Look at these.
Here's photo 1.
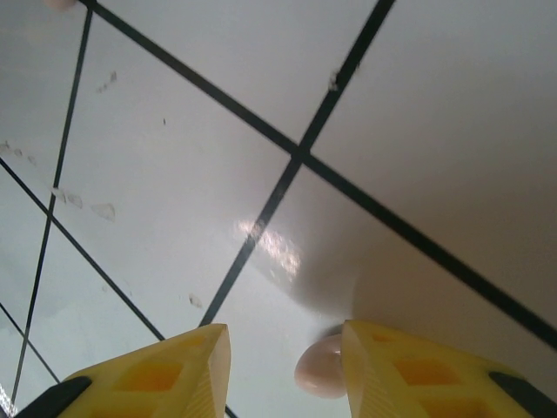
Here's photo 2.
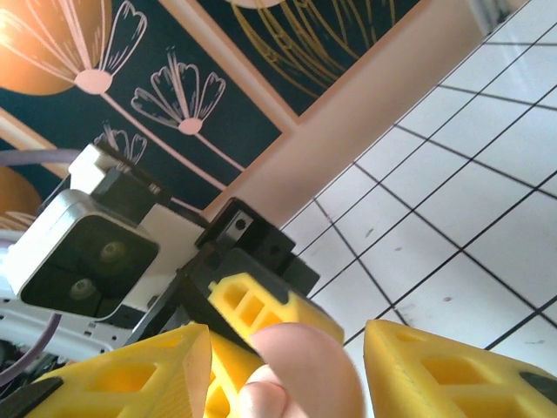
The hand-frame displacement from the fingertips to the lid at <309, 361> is 0.006 m right, 0.002 m down and 0.006 m back.
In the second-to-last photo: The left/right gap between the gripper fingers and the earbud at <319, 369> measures 0.010 m right.
